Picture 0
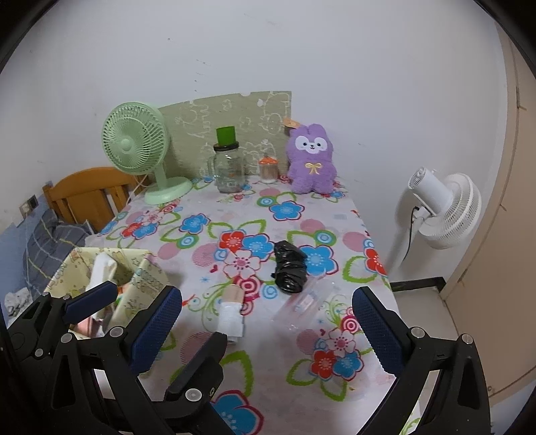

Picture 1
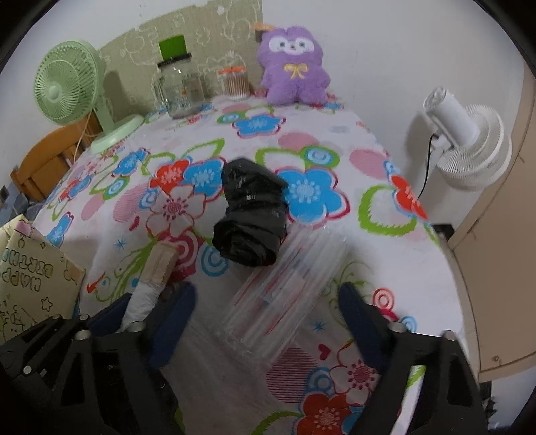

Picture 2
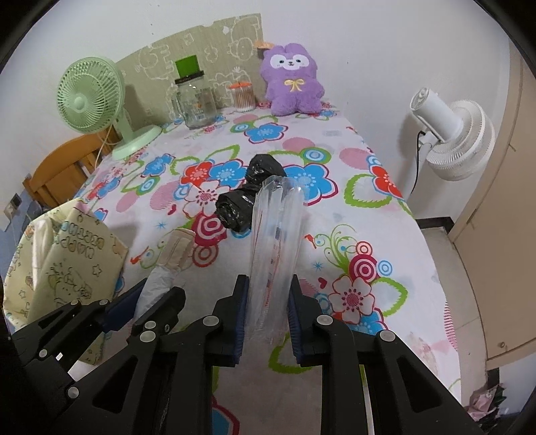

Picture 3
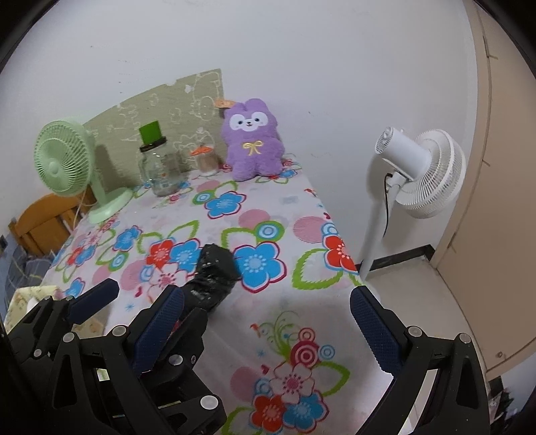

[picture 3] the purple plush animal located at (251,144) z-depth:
43.6 cm.
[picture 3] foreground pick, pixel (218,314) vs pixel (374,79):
Pixel (218,314).
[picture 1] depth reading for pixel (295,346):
11.2 cm.
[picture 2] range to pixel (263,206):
12.5 cm.
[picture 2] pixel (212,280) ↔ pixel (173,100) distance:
59.2 cm.
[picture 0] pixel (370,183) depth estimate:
68.0 cm.
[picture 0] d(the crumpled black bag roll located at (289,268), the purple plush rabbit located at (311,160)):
34.2 cm.
